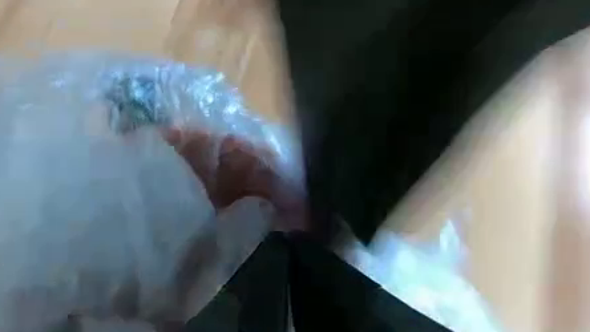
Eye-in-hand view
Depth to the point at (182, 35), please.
Depth: 17.4 cm.

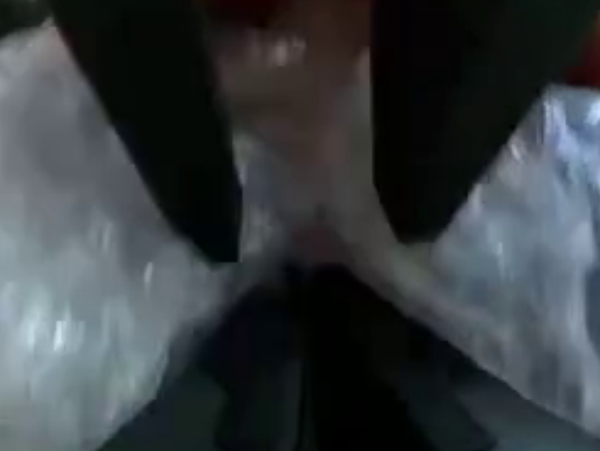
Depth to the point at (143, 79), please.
Depth: 7.2 cm.

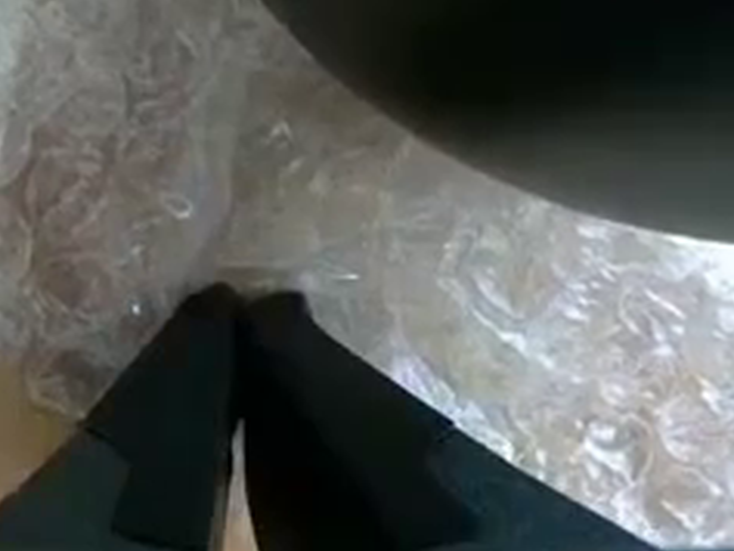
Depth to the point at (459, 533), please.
Depth: 6.4 cm.

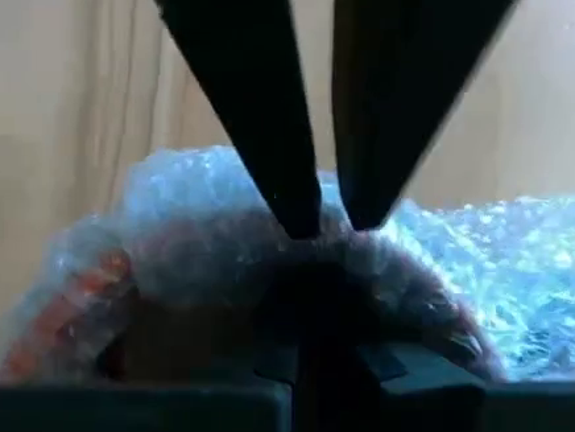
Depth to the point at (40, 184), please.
Depth: 12.2 cm.

